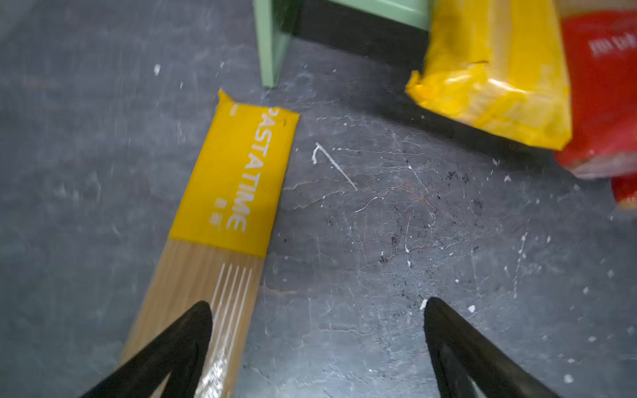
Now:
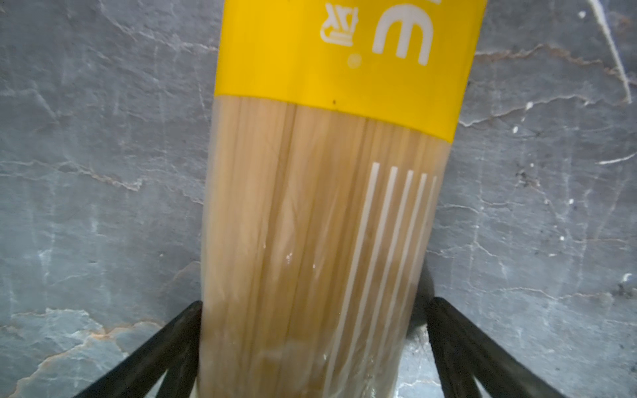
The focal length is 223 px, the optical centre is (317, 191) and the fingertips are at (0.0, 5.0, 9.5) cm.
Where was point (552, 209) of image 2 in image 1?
[344, 232]
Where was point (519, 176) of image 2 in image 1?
[328, 222]
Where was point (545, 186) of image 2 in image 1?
[339, 224]
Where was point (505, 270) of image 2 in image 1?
[334, 262]
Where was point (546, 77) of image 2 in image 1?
[327, 187]
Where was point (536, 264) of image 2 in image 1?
[346, 256]
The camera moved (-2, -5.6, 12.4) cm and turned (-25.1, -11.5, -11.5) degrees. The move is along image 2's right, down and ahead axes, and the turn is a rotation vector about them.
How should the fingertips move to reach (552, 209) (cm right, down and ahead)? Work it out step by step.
In image 1: (344, 232)
Lens distortion: small
Without the rotation = (344, 232) rotated by (25.1, 11.5, 11.5) degrees = (393, 142)
Disparity in x = 393 − 552 = -159 px
Pixels from centre = 393 − 317 = 76 px
Depth = (focal length × move right − pixels from centre × move ahead) ÷ disparity = (223 × (-2) − 76 × 12.4) ÷ (-159) = (-446 − 942.4) ÷ (-159) = -1388.4 ÷ (-159) = 8.7 cm
Right of the camera = (x − centre x) × depth ÷ focal length = (552 − 317) × 8.7 ÷ 223 = 9.2 cm
Down from the camera = (y − centre y) × depth ÷ focal length = (209 − 191) × 8.7 ÷ 223 = 0.7 cm
From the fingertips = (right, down, depth) − fingertips = (9.2, 0.7, 8.7) − (0.0, 5.0, 9.5) = (9.2, -4.3, -0.8) cm
Would the fingertips close on that exact spot? no
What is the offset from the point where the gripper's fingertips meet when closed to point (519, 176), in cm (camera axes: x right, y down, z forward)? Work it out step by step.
In image 1: (328, 222)
Lens distortion: small
Without the rotation = (328, 222) rotated by (25.1, 11.5, 11.5) degrees = (379, 128)
Disparity in x = 379 − 519 = -140 px
Pixels from centre = 379 − 317 = 62 px
Depth = (focal length × move right − pixels from centre × move ahead) ÷ disparity = (223 × (-2) − 62 × 12.4) ÷ (-140) = (-446 − 768.8) ÷ (-140) = -1214.8 ÷ (-140) = 8.7 cm
Right of the camera = (x − centre x) × depth ÷ focal length = (519 − 317) × 8.7 ÷ 223 = 7.9 cm
Down from the camera = (y − centre y) × depth ÷ focal length = (176 − 191) × 8.7 ÷ 223 = -0.6 cm
From the fingertips = (right, down, depth) − fingertips = (7.9, -0.6, 8.7) − (0.0, 5.0, 9.5) = (7.9, -5.6, -0.8) cm
Would the fingertips close on that exact spot? no
